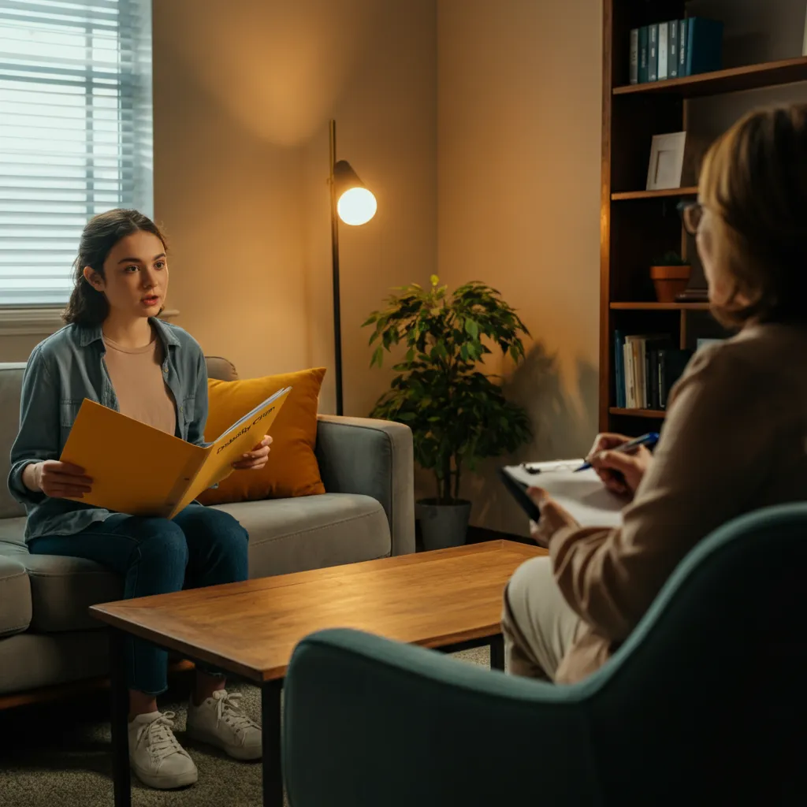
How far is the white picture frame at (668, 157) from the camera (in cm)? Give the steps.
Edge pixels: (669, 133), (662, 189)
Real span ≈ 18.3 cm
Span in the image = sqrt((669 - 662)^2 + (189 - 133)^2) = 56 px
Focal length ≈ 1130 px
Depth = focal length * real span / span in the image = 1130 * 18.3 / 56 = 369.3 cm
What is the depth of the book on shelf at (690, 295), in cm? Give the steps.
Edge pixels: (678, 295), (708, 295)
Real span ≈ 9.2 cm
Span in the image = 708 - 678 = 30 px
Depth = focal length * real span / span in the image = 1130 * 9.2 / 30 = 346.5 cm
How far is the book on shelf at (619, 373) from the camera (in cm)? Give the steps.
Edge pixels: (619, 330), (620, 407)
Real span ≈ 24.9 cm
Span in the image = sqrt((620 - 619)^2 + (407 - 330)^2) = 77 px
Depth = focal length * real span / span in the image = 1130 * 24.9 / 77 = 365.4 cm
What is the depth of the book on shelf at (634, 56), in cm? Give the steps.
Edge pixels: (634, 28), (633, 84)
Real span ≈ 17.6 cm
Span in the image = sqrt((634 - 633)^2 + (84 - 28)^2) = 56 px
Depth = focal length * real span / span in the image = 1130 * 17.6 / 56 = 355.1 cm
